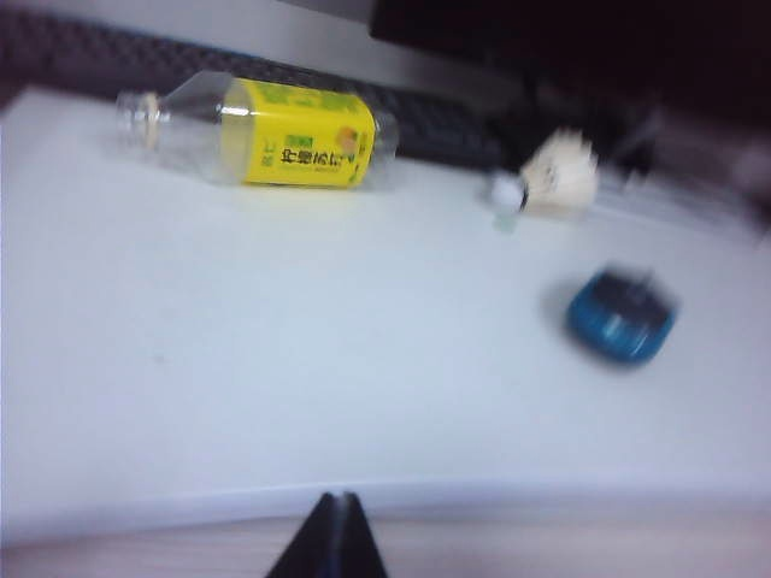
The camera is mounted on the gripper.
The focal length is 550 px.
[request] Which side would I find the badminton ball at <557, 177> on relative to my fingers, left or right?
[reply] right
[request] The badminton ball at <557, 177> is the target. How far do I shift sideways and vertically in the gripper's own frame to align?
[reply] right by 0.137 m, then down by 0.057 m
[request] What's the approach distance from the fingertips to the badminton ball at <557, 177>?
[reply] 0.373 m
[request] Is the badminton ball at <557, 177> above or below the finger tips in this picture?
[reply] above
